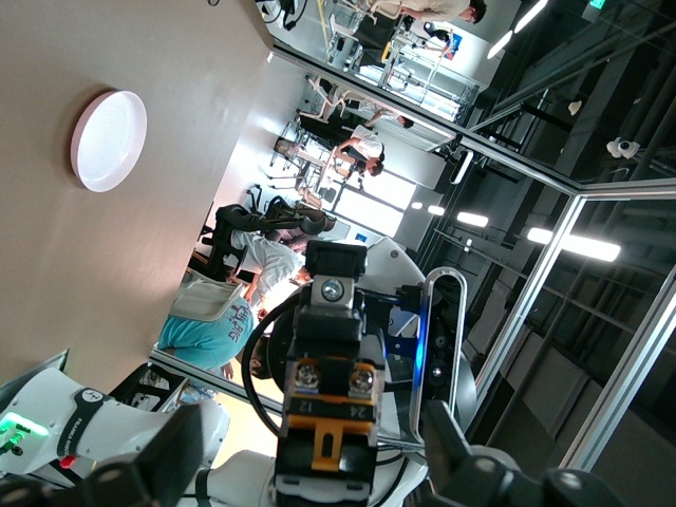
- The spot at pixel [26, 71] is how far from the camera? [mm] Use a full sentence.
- From where the picture was taken, the spot at pixel [26, 71] is about 491mm away.
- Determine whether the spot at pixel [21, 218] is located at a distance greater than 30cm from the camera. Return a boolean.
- true
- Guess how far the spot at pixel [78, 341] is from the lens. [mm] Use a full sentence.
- The camera is separated from the spot at pixel [78, 341] by 880mm.
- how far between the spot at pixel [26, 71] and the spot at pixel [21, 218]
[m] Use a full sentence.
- The distance of the spot at pixel [26, 71] from the spot at pixel [21, 218] is about 0.205m.
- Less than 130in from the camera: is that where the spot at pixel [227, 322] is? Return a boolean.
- true
